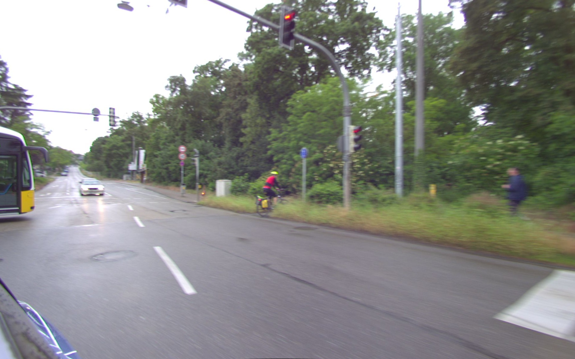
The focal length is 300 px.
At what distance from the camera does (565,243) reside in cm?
536

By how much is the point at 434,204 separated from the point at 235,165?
23.5 metres

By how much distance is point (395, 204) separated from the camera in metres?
8.50

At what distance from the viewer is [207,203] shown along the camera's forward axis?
56.1ft

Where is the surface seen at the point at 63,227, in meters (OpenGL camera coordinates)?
(-6.13, -1.34, -8.36)

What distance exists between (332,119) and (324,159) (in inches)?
171

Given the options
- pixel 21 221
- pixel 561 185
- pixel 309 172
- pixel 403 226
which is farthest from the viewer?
pixel 309 172

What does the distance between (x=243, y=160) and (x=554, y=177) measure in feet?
80.1

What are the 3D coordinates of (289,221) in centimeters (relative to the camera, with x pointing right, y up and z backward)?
(22, -145, -1043)

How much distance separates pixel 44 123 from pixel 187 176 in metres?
22.4

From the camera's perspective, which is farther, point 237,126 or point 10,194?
point 237,126

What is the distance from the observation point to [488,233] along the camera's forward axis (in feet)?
20.3

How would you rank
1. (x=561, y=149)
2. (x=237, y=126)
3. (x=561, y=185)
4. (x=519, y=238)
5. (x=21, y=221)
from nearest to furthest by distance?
(x=519, y=238) < (x=21, y=221) < (x=561, y=185) < (x=561, y=149) < (x=237, y=126)

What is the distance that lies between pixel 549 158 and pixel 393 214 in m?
12.5

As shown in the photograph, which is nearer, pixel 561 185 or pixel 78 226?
pixel 78 226

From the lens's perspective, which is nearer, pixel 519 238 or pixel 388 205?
pixel 519 238

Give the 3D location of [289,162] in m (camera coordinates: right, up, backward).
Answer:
(0.41, 1.00, -19.26)

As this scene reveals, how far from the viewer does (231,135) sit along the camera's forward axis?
31.7m

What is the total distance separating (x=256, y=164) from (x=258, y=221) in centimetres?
1802

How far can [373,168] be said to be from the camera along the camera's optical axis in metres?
17.1

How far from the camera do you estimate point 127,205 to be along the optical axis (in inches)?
619

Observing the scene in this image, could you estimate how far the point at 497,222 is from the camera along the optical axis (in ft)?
19.8

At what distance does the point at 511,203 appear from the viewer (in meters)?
7.10
